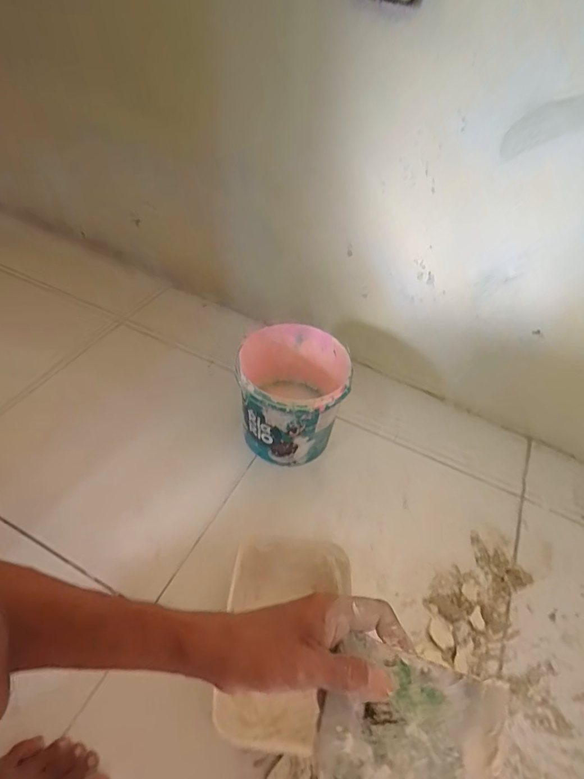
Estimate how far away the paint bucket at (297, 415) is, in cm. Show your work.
Edge pixels: (294, 323), (294, 466)
Real size ≈ 22.2 cm
Size in pixels = 466 - 323 = 143 px
Focal length ≈ 420 px
Distance = focal length * real size / size in pixels = 420 * 22.2 / 143 = 65.2 cm
